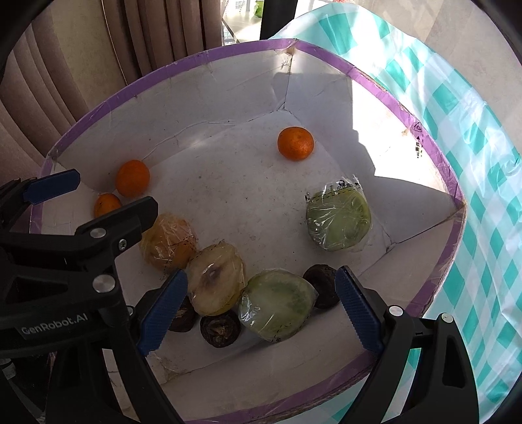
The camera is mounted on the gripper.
Please state which is bigger in real life, the plastic-wrapped halved pear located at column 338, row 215 or the orange located at column 294, row 140. -> plastic-wrapped halved pear
right or left: where does the orange located at column 294, row 140 have to go to get to the tangerine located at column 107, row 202? -> left
From the plastic-wrapped halved pear, which vertical direction in the image leads to the orange located at column 294, row 140? Say up or down. -> up
Along the horizontal axis of the image, is the plastic-wrapped halved pear left or right of the tangerine? -> right
The tangerine doesn't move. Which way, right or left, does the dark wrinkled fruit located at column 319, row 276 need to travel in the image to reach it? -> left
